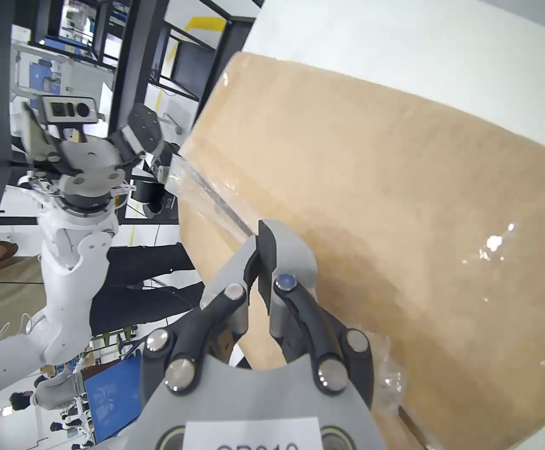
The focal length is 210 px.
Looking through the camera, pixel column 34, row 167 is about 0.199 metres away.
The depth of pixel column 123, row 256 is 0.836 metres.
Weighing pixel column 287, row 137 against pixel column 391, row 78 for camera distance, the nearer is pixel column 287, row 137.
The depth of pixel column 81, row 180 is 0.235 metres.
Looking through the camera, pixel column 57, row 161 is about 0.197 metres away.
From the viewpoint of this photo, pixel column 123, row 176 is 0.271 metres away.
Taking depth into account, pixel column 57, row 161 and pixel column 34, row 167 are 0.029 metres apart.
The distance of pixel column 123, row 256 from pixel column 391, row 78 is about 0.987 metres.
